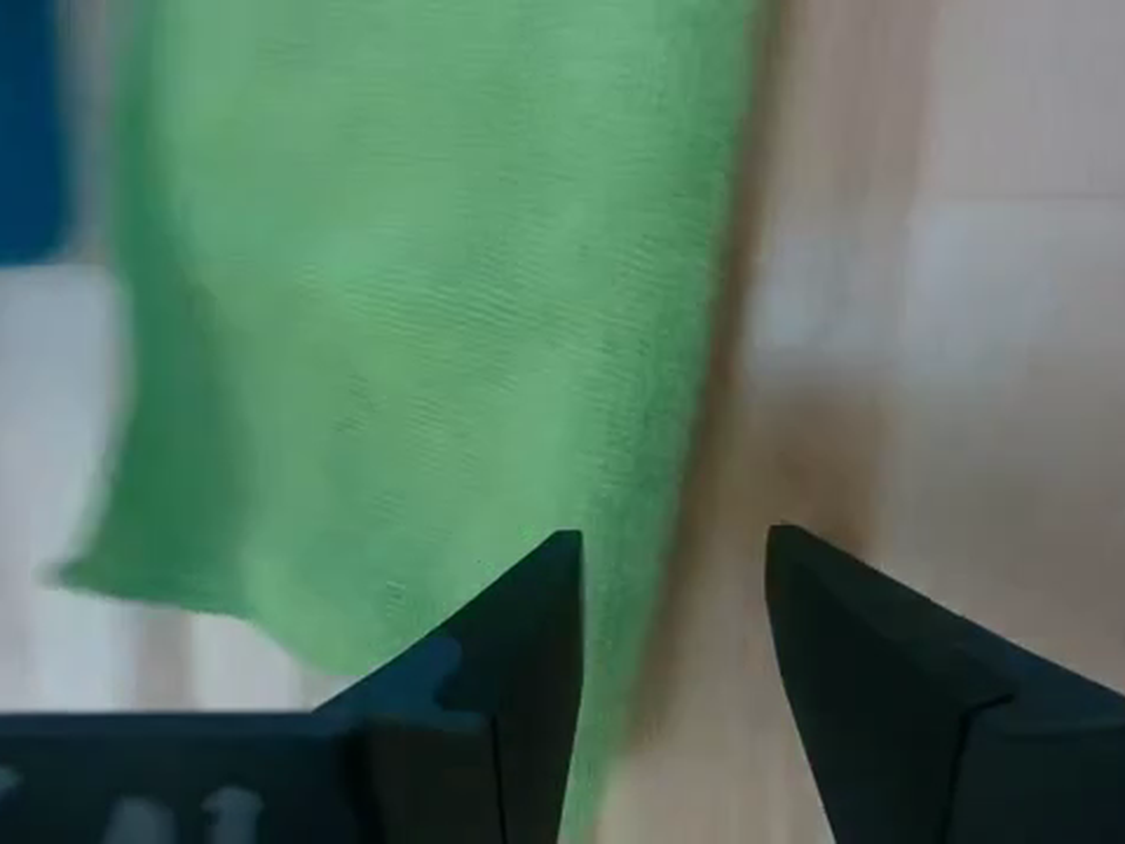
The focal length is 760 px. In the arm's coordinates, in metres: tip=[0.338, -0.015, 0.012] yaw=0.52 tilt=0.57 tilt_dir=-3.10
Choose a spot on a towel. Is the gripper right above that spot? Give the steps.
Towel: pixel (423, 186)
Going straight down, the gripper lands at: (721, 534)
Error right in the picture ≈ -0.060 m
Error up in the picture ≈ 0.062 m
Picture right, in the arm's axes = (cos(yaw), sin(yaw)) = (cos(0.52), sin(0.52)) = (0.868, 0.497)
Picture up, in the arm's axes = (-sin(yaw), cos(yaw)) = (-0.497, 0.868)
Move = error right × picture right + error up × picture up = -0.060 × (0.868, 0.497) + 0.062 × (-0.497, 0.868) = (-0.083, 0.024) m
New position = tip + move = (0.338, -0.015) + (-0.083, 0.024) = (0.255, 0.009) m
Distance to move = √((-0.083)² + 0.024²) = 0.086 m
Lined up (within 0.02 m)? 0.086 ≥ 0.02, so no
